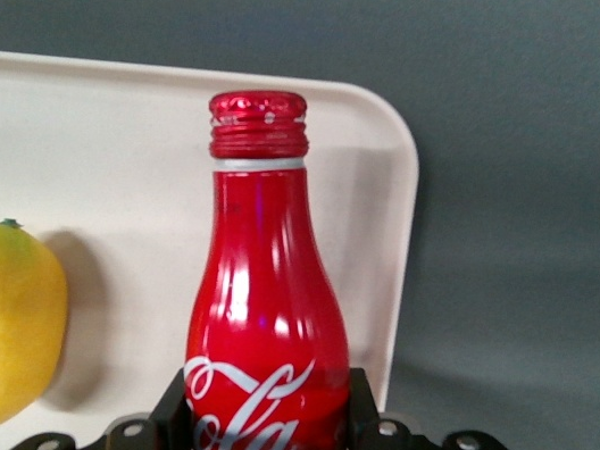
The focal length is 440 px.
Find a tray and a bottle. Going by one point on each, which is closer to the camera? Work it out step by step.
Tray: at (88, 150), depth ≈ 20.1 cm
Bottle: at (267, 358), depth ≈ 10.9 cm
Comparison: 10.9 < 20.1
Closer: bottle
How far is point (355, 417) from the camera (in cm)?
11.6
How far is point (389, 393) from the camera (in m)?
0.192
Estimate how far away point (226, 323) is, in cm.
11.2
